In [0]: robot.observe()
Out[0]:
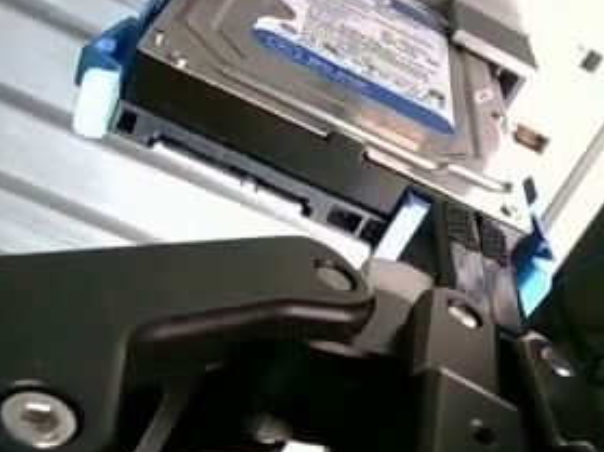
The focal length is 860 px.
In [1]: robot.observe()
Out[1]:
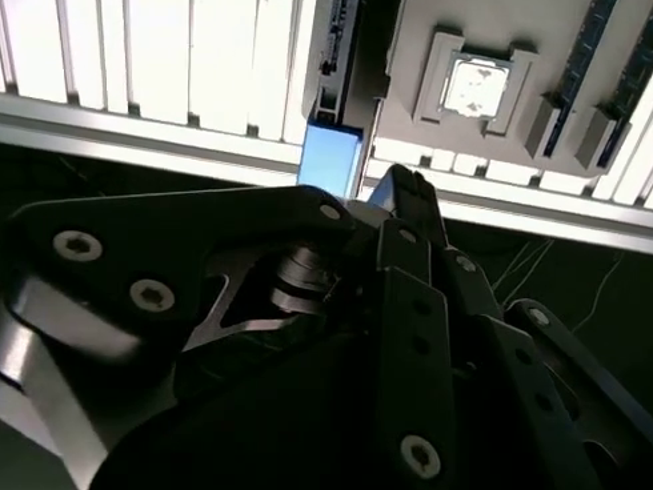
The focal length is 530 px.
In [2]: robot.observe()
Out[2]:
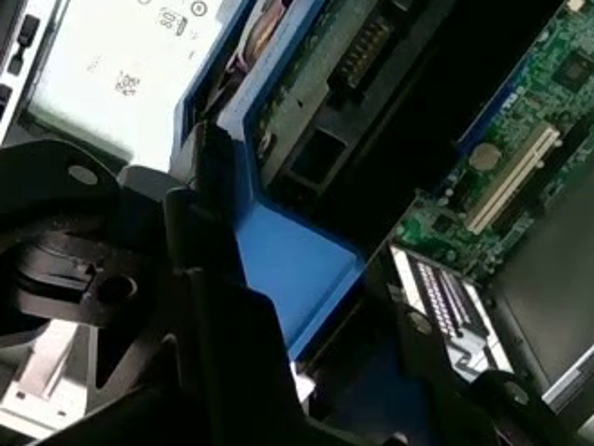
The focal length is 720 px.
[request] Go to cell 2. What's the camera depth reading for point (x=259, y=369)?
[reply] The camera is 85 millimeters from point (x=259, y=369).
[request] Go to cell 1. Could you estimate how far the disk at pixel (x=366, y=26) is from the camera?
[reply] Around 171 millimeters.
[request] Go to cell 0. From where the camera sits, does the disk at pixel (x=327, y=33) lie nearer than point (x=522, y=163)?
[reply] Yes
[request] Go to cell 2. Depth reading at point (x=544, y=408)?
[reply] About 125 millimeters.
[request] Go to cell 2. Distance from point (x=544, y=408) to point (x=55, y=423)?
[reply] 577 millimeters or so.
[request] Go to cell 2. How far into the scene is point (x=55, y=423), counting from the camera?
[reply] About 619 millimeters.
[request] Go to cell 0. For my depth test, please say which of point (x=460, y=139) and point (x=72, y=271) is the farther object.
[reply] The farther one is point (x=460, y=139).
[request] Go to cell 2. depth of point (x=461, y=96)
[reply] 130 millimeters or so.
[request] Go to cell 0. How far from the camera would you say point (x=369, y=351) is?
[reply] Maybe 120 millimeters.
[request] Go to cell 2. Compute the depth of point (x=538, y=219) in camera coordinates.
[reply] The camera is 521 millimeters from point (x=538, y=219).
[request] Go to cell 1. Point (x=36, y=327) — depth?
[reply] The camera is 74 millimeters from point (x=36, y=327).
